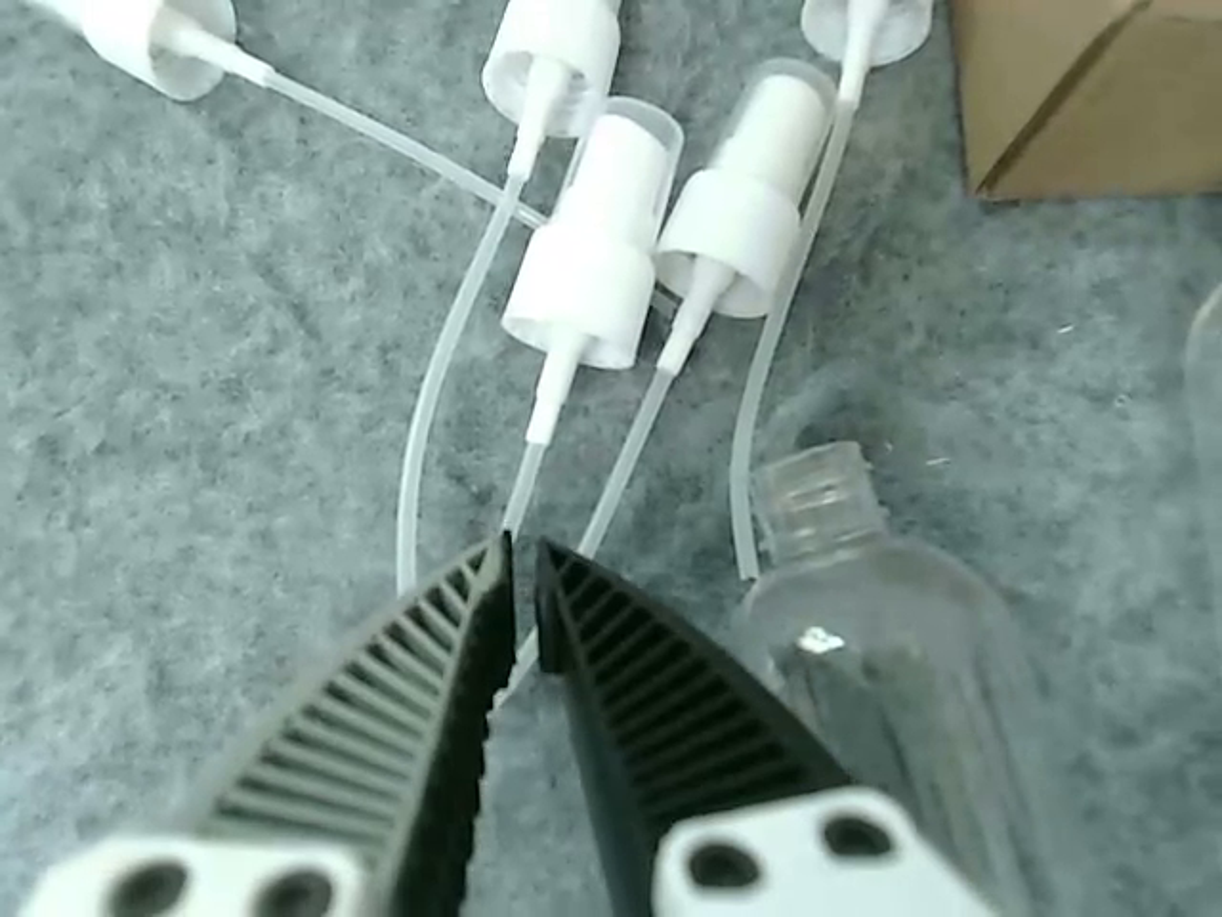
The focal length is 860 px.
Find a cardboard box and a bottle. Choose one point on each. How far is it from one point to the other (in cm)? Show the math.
Cardboard box: at (1093, 96), depth ~ 12.6 cm
Bottle: at (881, 639), depth ~ 14.1 cm
Offset across the image ~ 8.7 cm
Depth offset = 14.1 - 12.6 = 1.5 cm
Straight-line distance = sqrt(offset across the image**2 + depth offset**2) = sqrt(8.7**2 + 1.5**2) = 8.8 cm
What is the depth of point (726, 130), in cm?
15.7
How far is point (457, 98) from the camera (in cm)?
17.2
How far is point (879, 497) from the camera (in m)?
0.153
